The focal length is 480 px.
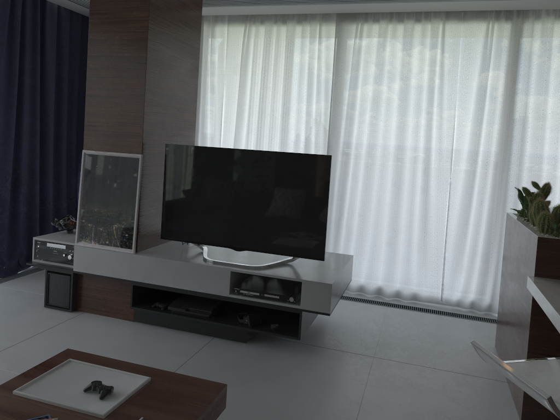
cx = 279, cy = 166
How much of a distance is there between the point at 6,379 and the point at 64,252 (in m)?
1.18

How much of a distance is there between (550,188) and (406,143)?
1532 mm

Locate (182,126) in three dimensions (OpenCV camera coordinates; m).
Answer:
(-0.79, -0.33, 3.94)

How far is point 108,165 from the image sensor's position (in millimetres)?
3484

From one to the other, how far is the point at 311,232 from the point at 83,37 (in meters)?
3.52

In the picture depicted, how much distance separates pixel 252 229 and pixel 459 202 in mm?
1968

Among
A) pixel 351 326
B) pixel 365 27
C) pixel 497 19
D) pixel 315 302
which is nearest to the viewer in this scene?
pixel 315 302

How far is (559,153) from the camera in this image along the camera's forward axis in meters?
3.96

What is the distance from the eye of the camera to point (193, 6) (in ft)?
13.0

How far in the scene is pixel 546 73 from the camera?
3.92 metres

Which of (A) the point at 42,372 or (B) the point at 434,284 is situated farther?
(B) the point at 434,284

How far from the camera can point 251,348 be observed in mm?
3152

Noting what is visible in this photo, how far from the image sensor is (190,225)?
348 cm

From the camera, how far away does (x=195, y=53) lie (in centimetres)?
405

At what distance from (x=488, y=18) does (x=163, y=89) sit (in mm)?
2736

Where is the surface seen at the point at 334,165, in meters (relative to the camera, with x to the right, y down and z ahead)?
(0.51, -0.01, 4.52)

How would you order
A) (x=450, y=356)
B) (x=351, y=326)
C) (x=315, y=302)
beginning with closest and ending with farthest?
(x=315, y=302), (x=450, y=356), (x=351, y=326)

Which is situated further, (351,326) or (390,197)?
(390,197)

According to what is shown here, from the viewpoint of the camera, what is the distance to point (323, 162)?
10.4 ft

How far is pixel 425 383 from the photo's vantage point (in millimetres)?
2827

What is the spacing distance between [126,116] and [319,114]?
6.04 feet

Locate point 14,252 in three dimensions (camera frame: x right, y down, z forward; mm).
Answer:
(-2478, 803, 4509)

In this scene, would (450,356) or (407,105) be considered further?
(407,105)
